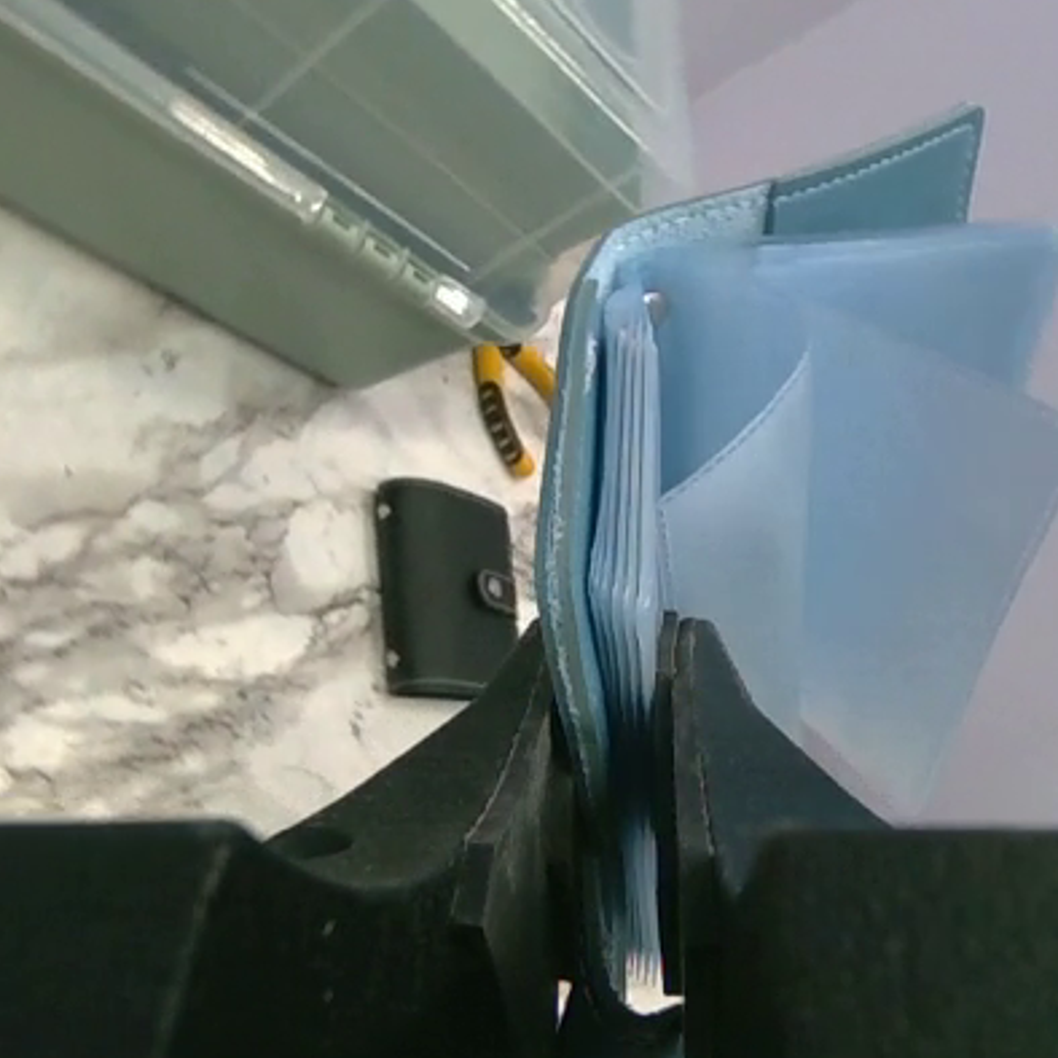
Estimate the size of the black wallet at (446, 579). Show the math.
True size ≈ 10.5 cm
Opposite edges: (442, 485), (453, 696)
Size in pixels = sqrt((453 - 442)^2 + (696 - 485)^2) = 211 px
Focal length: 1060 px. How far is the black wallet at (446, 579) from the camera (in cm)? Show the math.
Distance = focal length * true size / size in pixels = 1060 * 10.5 / 211 = 52.7 cm
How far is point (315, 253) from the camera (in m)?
0.41
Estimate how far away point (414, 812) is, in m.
0.08
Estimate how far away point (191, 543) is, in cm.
42.5
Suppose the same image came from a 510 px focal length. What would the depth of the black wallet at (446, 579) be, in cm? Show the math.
Distance = focal length * true size / size in pixels = 510 * 10.5 / 211 = 25.4 cm
